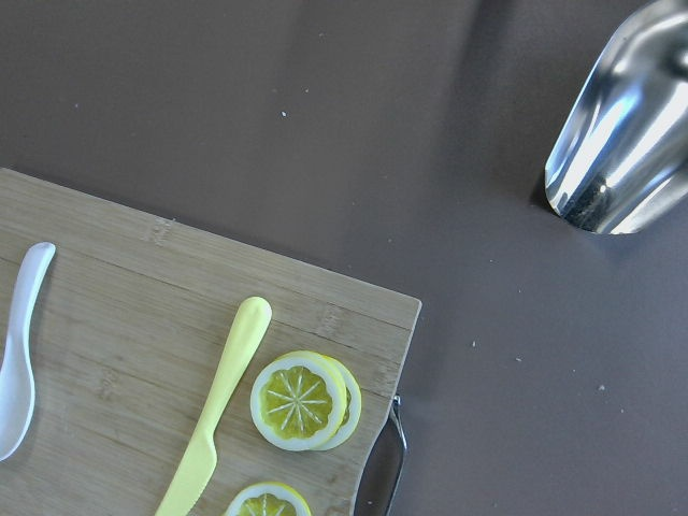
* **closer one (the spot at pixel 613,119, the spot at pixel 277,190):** The spot at pixel 613,119.
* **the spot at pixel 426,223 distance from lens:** 0.339 m.
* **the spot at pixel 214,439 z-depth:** 0.328 m.
